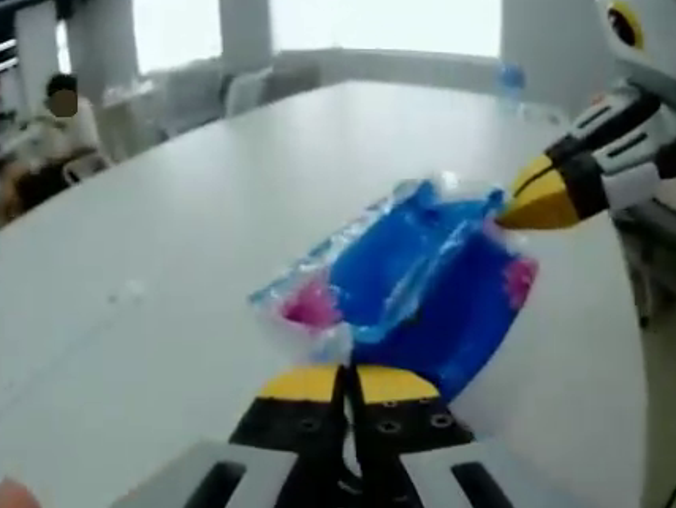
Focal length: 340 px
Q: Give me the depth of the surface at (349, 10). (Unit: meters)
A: 1.901 m.
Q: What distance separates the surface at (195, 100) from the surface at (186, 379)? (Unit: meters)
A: 2.359 m.
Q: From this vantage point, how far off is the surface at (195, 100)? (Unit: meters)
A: 2.095 m.
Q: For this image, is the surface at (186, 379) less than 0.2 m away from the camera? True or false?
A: False.
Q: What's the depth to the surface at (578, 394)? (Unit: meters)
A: 0.232 m.
